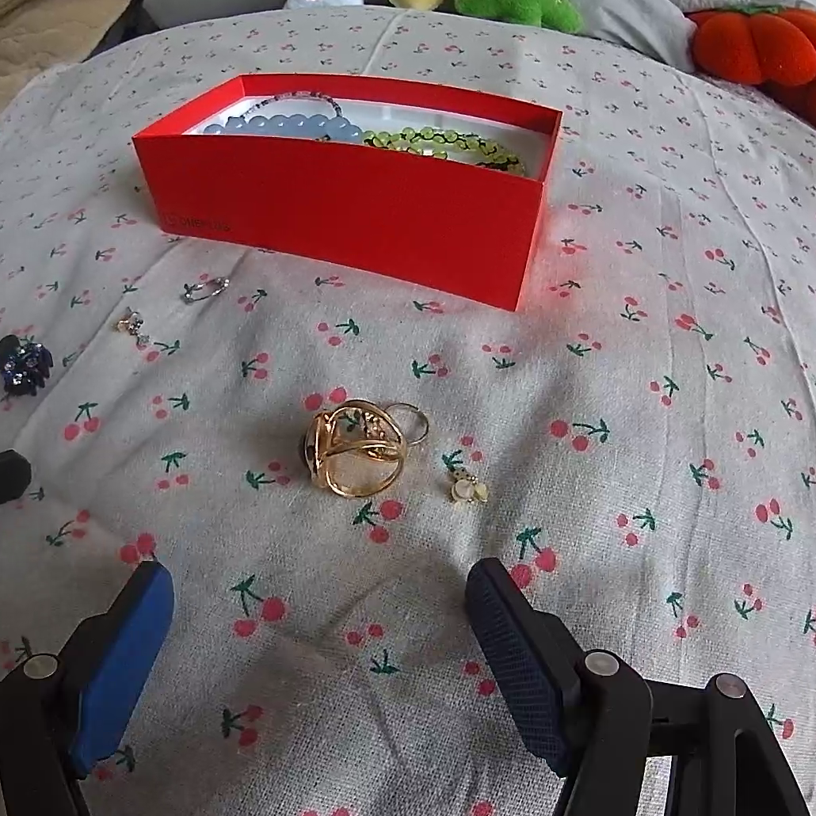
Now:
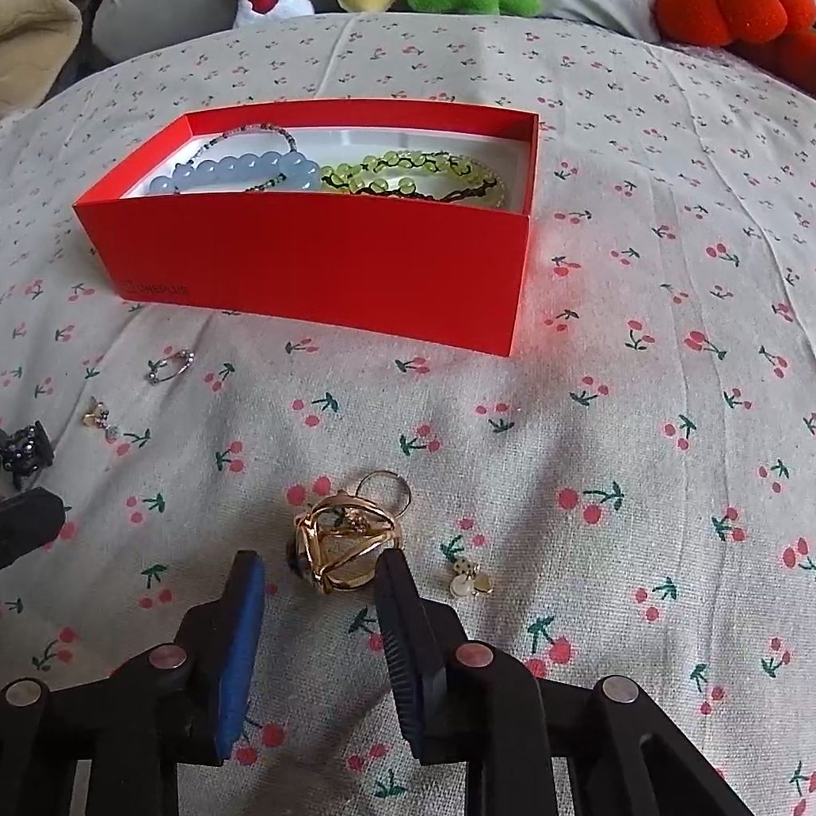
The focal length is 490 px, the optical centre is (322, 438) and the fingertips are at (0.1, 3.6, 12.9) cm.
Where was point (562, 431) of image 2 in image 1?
[557, 374]
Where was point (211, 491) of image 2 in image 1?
[235, 394]
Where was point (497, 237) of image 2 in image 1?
[515, 201]
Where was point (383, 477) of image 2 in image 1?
[400, 409]
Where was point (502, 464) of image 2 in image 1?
[502, 394]
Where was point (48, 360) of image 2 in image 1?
[86, 277]
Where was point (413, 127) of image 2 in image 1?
[449, 110]
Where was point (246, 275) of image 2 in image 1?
[287, 215]
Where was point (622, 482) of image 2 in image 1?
[608, 421]
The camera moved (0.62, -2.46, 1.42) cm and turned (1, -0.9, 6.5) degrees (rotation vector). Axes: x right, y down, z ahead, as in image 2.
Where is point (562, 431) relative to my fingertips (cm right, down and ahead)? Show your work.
Same point in image 1: (557, 374)
Lens distortion: too large to triangulate
Estimated depth ≈ 13.0 cm
Right of the camera ≈ 7.0 cm
Down from the camera ≈ -0.2 cm
From the fingertips = (right, down, depth) − fingertips = (7.0, -0.2, 13.0) − (0.1, 3.6, 12.9) = (6.9, -3.8, 0.1) cm
Between the fingers? no
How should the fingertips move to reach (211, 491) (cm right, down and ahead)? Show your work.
Same point in image 1: (235, 394)
Lens distortion: small
Without the rotation = (235, 394) rotated by (-1, 0.9, -6.5) degrees = (239, 412)
Shift in y = 412 − 491 = -79 px
Pixels from centre = 412 − 438 = -26 px
Depth = (focal length × move down − pixels from centre × move ahead) ÷ shift = (490 × (-2.46) − (-26) × 1.42) ÷ (-79) = (-1205.4 − (-36.92)) ÷ (-79) = -1168.48 ÷ (-79) = 14.8 cm
Right of the camera = (x − centre x) × depth ÷ focal length = (211 − 322) × 14.8 ÷ 490 = -3.4 cm
Down from the camera = (y − centre y) × depth ÷ focal length = (491 − 438) × 14.8 ÷ 490 = 1.6 cm
From the fingertips = (right, down, depth) − fingertips = (-3.4, 1.6, 14.8) − (0.1, 3.6, 12.9) = (-3.5, -2.0, 1.9) cm
Between the fingers? no
